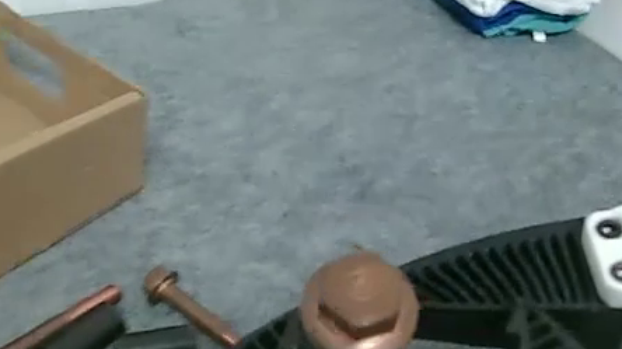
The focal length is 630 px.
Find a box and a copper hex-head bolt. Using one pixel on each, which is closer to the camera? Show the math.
Box: at (18, 170), depth ~ 28.0 cm
Copper hex-head bolt: at (359, 310), depth ~ 11.5 cm
Compare the depths: 11.5 < 28.0
Closer: copper hex-head bolt
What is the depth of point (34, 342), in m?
0.279
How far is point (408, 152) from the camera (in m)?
0.469
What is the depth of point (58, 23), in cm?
47.8
